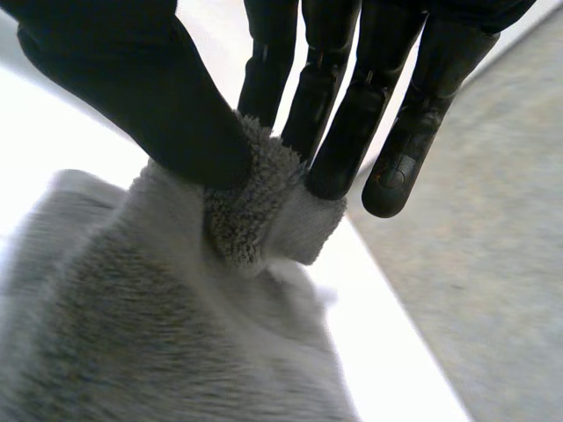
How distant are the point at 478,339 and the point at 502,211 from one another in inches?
8.81

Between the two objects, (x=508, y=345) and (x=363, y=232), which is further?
(x=363, y=232)

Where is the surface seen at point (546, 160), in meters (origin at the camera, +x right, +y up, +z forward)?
(0.461, 0.082, 0.589)

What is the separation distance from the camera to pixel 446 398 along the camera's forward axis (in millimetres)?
480

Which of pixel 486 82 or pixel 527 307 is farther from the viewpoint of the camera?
pixel 486 82

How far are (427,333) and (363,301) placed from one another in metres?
0.189

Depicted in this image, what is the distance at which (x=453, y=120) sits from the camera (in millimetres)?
752

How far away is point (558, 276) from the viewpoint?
0.509 meters

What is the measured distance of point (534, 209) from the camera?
1.863 ft

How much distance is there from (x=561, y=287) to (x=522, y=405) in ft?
0.580

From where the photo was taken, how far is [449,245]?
2.082 feet

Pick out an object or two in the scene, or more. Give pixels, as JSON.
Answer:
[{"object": "towel", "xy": [132, 334]}]

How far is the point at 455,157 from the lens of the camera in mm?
708

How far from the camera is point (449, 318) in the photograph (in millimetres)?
580

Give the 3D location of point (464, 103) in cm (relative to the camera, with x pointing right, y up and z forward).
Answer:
(40.8, 23.0, 75.3)

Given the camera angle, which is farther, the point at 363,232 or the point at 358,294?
the point at 363,232

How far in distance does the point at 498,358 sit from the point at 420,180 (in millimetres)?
364

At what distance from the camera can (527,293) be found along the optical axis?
0.524 metres
